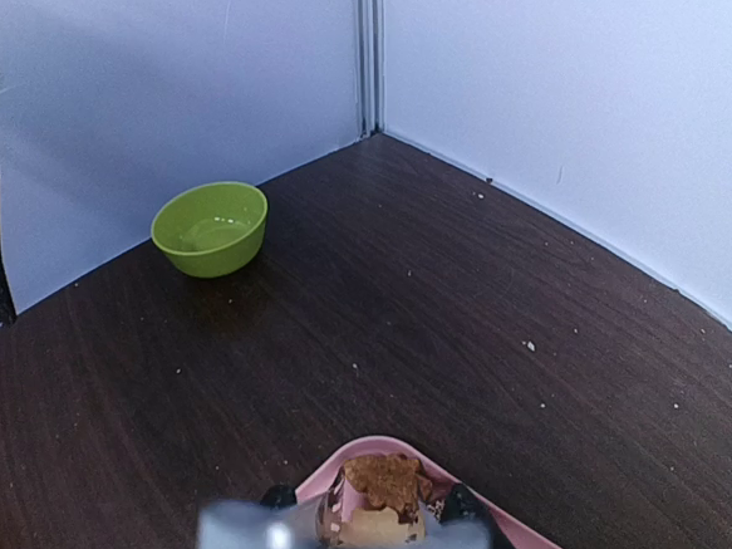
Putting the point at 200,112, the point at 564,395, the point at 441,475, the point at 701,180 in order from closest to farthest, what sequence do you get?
the point at 441,475 → the point at 564,395 → the point at 701,180 → the point at 200,112

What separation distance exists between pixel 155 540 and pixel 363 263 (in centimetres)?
29.2

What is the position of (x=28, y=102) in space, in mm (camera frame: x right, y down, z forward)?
(-340, -174, 310)

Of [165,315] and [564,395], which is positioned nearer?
[564,395]

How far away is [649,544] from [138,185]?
59.1cm

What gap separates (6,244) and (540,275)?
1.862 ft

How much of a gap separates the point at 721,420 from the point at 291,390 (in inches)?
14.05

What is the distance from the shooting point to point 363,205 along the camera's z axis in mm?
471

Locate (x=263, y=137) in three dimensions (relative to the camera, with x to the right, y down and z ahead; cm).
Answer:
(-13.5, -18.0, 53.1)

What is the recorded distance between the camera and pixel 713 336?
0.318m

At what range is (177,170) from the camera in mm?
472

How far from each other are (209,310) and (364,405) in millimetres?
164

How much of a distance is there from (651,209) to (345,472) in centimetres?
38.7

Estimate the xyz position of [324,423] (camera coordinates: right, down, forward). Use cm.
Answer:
(-2.8, 10.3, 28.1)

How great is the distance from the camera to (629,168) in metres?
0.375

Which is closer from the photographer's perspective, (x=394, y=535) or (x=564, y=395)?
(x=394, y=535)

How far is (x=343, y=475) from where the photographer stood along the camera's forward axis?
0.246 meters

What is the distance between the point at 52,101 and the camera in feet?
1.078

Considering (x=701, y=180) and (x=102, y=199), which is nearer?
(x=701, y=180)

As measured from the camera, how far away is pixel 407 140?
612mm

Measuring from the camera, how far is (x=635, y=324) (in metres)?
0.336

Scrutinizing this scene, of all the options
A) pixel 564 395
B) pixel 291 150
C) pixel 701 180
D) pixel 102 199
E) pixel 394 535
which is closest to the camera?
pixel 394 535

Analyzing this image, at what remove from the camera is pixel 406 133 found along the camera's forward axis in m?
0.618
